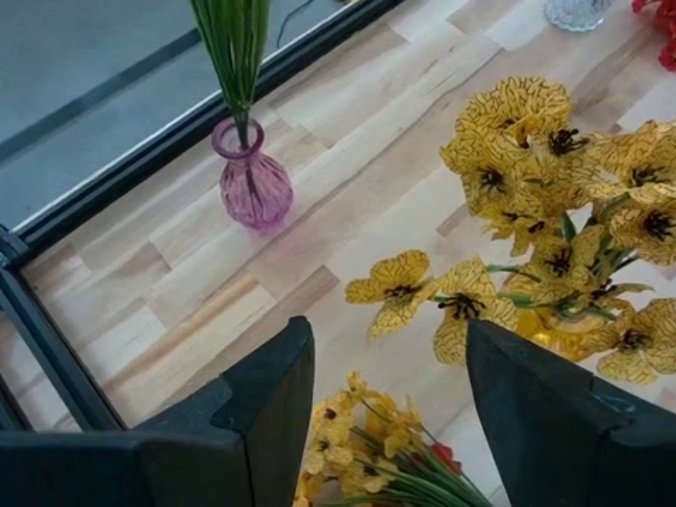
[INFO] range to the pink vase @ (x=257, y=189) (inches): 14.2
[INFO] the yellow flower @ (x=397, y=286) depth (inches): 5.5
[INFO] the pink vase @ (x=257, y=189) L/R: left
